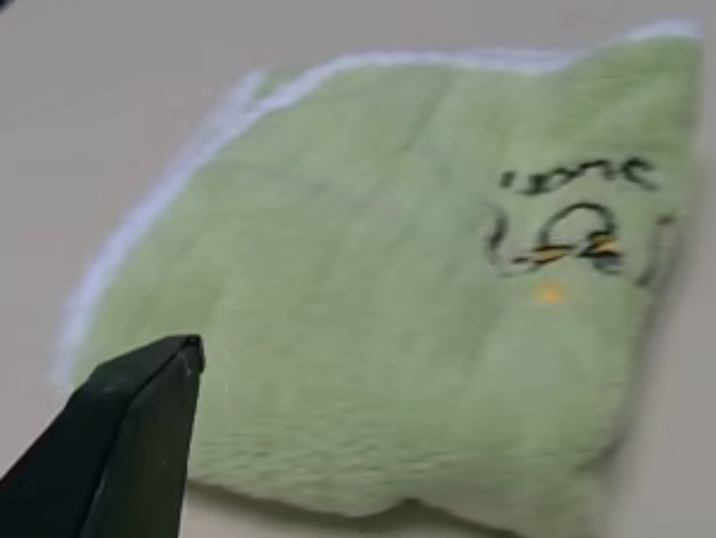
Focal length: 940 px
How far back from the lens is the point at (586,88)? 25.9 centimetres.
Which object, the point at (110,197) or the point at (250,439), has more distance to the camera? The point at (110,197).
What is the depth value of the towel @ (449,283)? 22.0 centimetres.
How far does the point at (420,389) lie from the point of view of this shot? 19.8 centimetres.
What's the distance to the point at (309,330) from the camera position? 21.8 centimetres.
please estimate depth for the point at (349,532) 20.4 centimetres.
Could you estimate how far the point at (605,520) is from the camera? 19.6 centimetres.
